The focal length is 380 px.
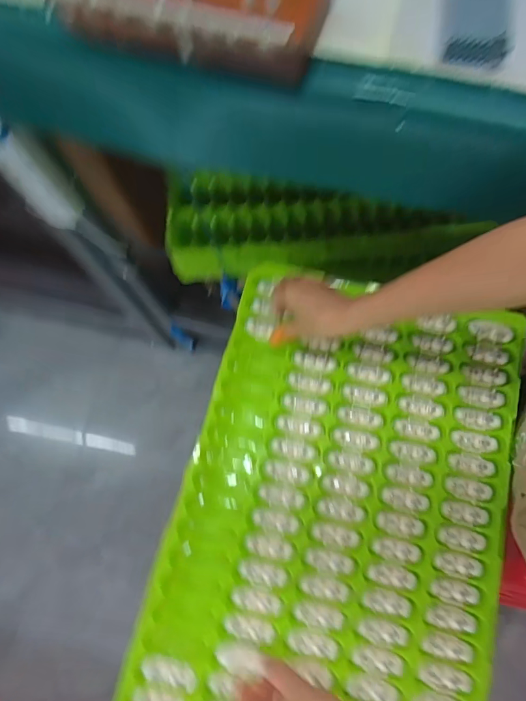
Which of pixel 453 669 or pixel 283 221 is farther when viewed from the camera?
pixel 283 221

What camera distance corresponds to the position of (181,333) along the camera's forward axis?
1098 mm

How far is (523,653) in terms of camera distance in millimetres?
747

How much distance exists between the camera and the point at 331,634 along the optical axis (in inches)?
15.27

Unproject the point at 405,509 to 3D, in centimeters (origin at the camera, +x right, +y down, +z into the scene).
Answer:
(17.8, 20.3, 42.9)

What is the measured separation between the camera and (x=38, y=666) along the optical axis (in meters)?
0.89

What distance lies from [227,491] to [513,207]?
45.0 centimetres

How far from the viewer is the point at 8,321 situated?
1.33 m

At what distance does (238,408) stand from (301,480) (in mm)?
124

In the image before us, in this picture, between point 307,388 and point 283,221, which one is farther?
point 283,221

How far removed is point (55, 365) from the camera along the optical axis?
127.2 centimetres

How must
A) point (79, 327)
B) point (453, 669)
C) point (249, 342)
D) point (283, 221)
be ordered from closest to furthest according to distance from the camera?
point (453, 669), point (249, 342), point (283, 221), point (79, 327)

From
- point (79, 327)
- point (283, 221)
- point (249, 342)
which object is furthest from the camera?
point (79, 327)

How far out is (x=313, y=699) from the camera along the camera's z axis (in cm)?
27.8

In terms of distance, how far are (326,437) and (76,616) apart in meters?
0.91

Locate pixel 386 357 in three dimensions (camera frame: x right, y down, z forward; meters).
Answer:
(0.174, 0.017, 0.517)

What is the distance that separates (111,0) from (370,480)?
0.51m

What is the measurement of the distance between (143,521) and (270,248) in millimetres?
829

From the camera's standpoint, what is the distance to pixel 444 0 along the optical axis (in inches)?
17.08

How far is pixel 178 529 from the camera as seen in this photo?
0.45 metres

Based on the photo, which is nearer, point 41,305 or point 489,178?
point 489,178

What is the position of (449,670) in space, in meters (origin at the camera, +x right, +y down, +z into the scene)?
(0.210, 0.365, 0.348)

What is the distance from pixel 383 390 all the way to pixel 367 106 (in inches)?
11.94
